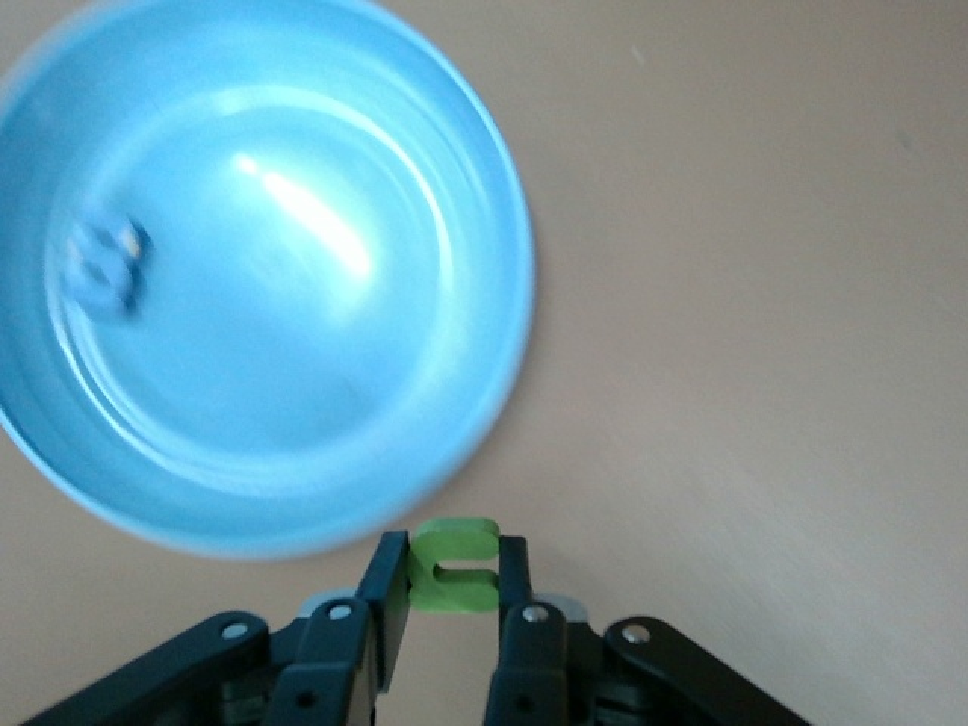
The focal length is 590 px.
**Question:** Out of the small green letter seen at (457,539) and the blue plate, which one is the farther away?
**Answer:** blue plate

**Question:** Quick question, how long is the blue letter seen at (103,266) (centimetres)? A rough figure will do. Number only.
**Answer:** 4

**Question:** Calculate the distance from the blue letter seen at (103,266) to the blue plate seen at (256,273). [centimetres] A rough figure will do. Number only.
**Answer:** 5

**Question:** So how far away from us is the blue letter seen at (103,266) in this picture (centimetres)? A rough figure will do. Number only.
**Answer:** 21

**Question:** Is the breadth of the blue letter seen at (103,266) smaller than 4 cm? Write 1 for yes and 0 for no.
**Answer:** 1

